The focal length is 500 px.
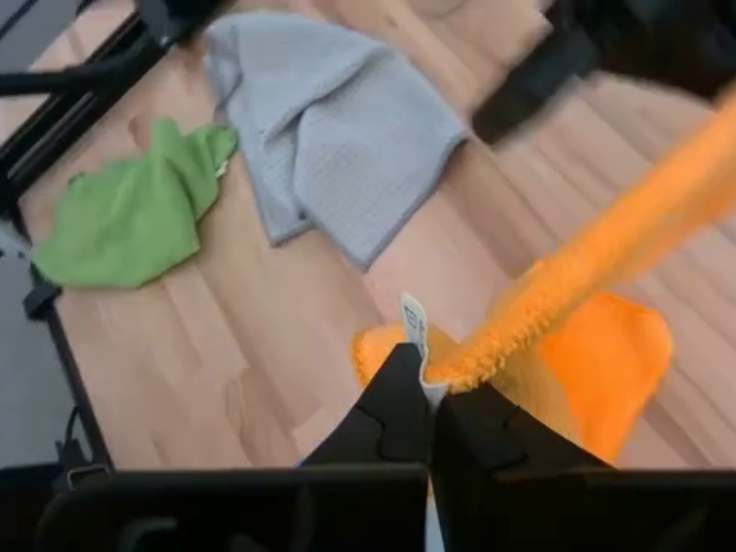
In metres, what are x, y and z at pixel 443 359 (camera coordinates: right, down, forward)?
(0.015, 0.016, 0.095)

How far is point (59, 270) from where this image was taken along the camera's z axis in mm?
590

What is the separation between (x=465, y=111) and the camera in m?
0.465

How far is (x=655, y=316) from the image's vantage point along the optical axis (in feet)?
1.182

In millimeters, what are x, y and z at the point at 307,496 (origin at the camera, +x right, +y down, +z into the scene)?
(-4, 15, 35)

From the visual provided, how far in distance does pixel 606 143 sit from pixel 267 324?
0.352m

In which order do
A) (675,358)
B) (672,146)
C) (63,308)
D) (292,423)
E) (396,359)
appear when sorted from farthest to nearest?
1. (63,308)
2. (292,423)
3. (672,146)
4. (675,358)
5. (396,359)

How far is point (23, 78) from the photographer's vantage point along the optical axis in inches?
22.55

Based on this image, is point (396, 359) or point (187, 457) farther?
point (187, 457)

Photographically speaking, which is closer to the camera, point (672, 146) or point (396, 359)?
point (396, 359)

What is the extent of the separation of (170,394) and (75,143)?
14.98 inches

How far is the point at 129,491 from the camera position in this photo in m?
0.035

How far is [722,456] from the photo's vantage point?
1.098 feet

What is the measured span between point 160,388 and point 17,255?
11.49 inches

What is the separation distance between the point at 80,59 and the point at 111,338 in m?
0.406

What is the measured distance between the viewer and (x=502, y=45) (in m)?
0.466

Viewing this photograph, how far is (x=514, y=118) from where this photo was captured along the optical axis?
185 millimetres

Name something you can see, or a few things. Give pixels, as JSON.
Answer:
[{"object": "white label", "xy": [416, 325]}]
